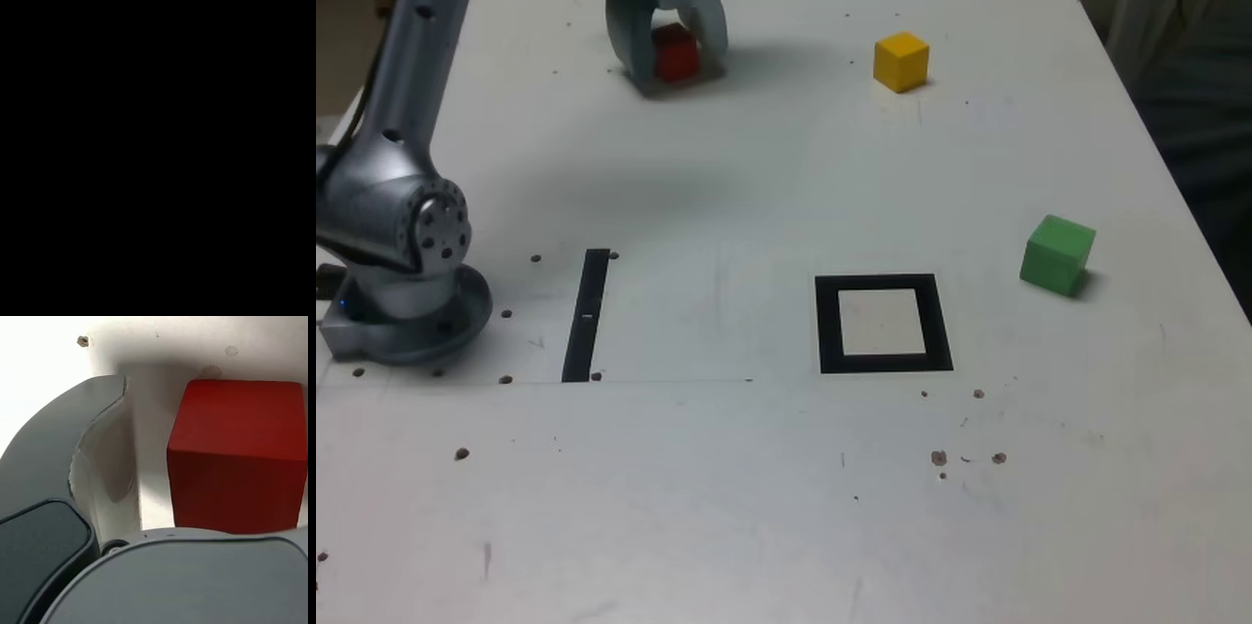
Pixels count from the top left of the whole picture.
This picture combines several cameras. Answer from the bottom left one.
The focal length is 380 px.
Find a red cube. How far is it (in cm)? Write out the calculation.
Position in the image: (239, 453)
Edges: (166, 455), (307, 458)
Apparent size = sqrt((307 - 166)**2 + (458 - 455)**2) = 141 px
Actual size ~ 3.8 cm
Depth = focal length * actual size / apparent size = 380 * 3.8 / 141 = 10.2 cm
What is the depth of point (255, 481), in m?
0.106
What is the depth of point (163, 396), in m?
0.151
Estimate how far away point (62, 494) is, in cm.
7.5
